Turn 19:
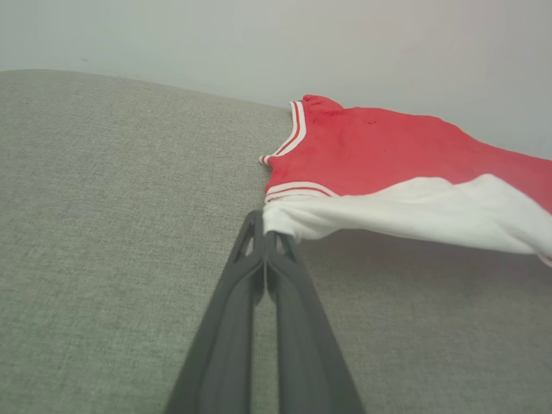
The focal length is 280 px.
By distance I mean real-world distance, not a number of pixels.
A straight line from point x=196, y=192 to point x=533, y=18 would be 22.8 inches long.
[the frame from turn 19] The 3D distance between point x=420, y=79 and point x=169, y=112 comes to 17.1 inches.
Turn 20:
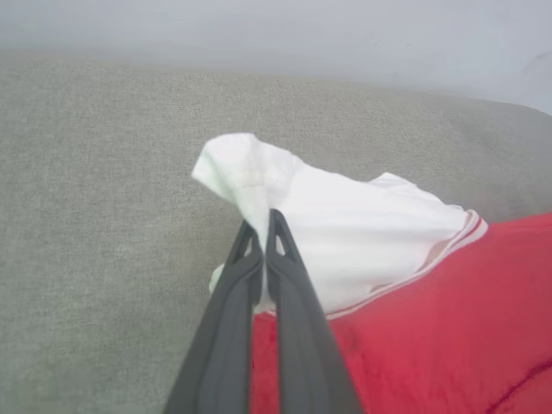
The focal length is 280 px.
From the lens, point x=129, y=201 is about 8.8 inches away.
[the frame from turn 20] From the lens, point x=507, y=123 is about 17.2 inches away.
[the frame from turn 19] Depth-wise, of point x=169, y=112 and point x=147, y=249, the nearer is point x=147, y=249.
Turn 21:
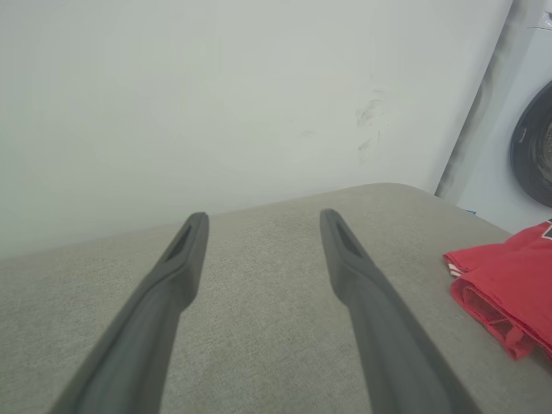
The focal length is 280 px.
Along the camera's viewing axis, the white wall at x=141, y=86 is 17.4 inches out.
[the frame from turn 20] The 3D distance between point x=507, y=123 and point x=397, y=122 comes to 9.0 inches.
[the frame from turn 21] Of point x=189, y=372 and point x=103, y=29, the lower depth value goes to point x=189, y=372.
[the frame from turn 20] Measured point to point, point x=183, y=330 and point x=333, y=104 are 11.5 inches apart.
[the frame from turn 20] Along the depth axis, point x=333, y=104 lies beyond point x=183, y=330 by 6.1 inches.
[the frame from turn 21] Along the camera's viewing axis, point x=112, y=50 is 15.8 inches out.
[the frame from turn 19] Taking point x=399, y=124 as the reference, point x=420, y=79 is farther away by 4.9 inches.
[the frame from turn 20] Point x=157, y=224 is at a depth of 8.6 inches.
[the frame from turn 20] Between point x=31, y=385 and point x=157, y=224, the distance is 4.7 inches.
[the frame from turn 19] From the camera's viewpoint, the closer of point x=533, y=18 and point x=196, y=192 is point x=196, y=192.
